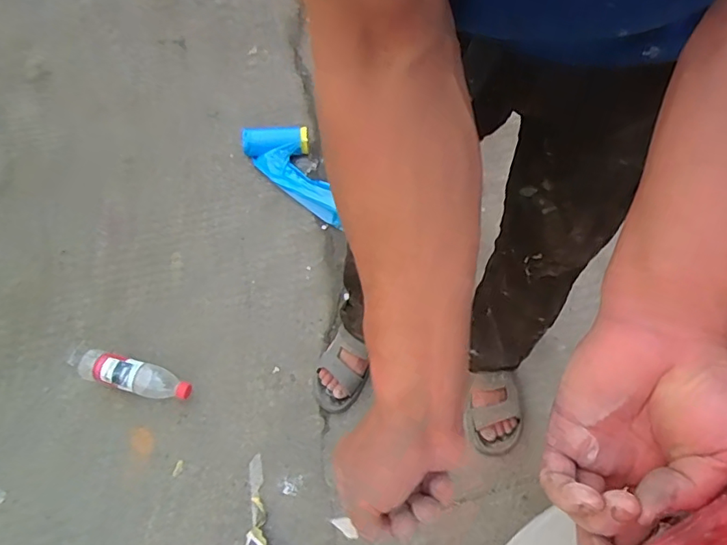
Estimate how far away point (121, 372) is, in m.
1.02
